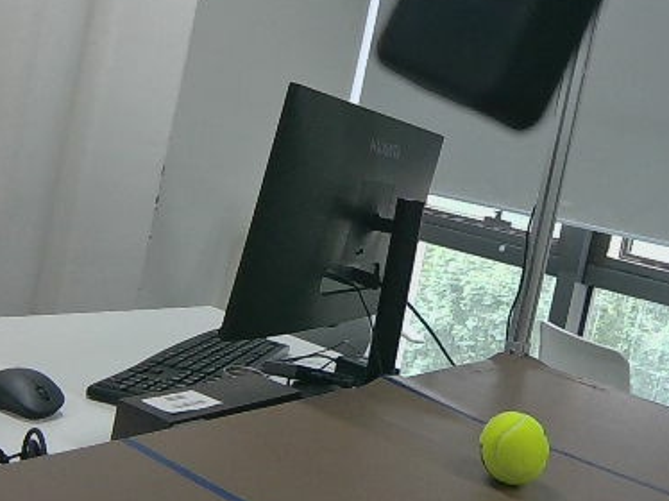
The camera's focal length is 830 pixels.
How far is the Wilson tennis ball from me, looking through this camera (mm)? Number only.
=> 786
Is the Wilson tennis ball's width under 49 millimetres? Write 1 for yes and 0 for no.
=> 0
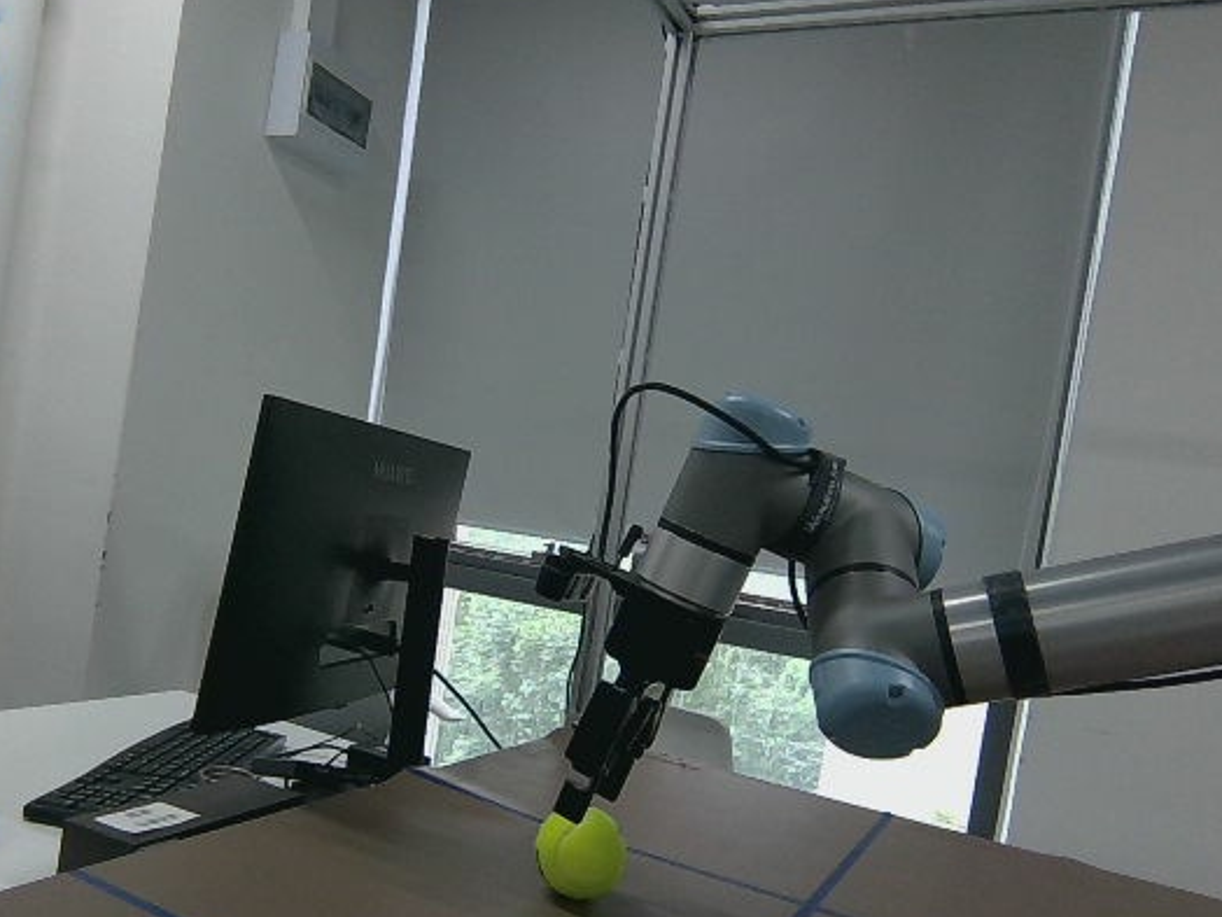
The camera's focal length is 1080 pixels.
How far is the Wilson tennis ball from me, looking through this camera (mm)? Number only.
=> 784
